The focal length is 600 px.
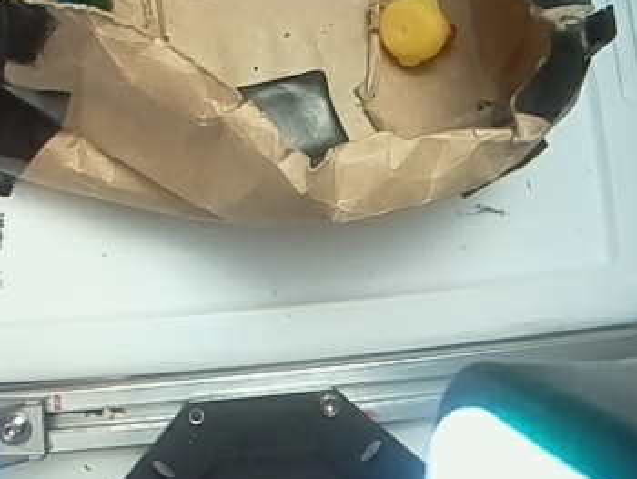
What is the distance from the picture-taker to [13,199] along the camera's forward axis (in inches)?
10.66

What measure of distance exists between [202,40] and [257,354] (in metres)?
0.157

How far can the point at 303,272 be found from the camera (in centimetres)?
29.5

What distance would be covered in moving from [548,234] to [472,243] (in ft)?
0.128

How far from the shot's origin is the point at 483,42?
0.311 metres

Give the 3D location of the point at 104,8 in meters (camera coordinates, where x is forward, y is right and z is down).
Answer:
(0.277, -0.103, -0.114)

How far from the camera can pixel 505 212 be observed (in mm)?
315

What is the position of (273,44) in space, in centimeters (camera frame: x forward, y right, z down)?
(30.1, -2.1, -9.8)

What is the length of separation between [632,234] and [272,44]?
0.203 m

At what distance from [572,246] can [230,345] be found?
175 mm

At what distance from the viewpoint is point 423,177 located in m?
0.205

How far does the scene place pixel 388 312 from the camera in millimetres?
302

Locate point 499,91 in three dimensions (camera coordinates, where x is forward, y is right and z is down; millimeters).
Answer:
(306, 88, -71)

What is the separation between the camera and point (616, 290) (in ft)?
1.056

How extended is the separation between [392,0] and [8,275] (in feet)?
0.773

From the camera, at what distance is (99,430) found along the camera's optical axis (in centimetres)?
27.4

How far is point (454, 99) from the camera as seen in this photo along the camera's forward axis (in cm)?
31.3

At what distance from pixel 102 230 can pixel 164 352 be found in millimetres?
66
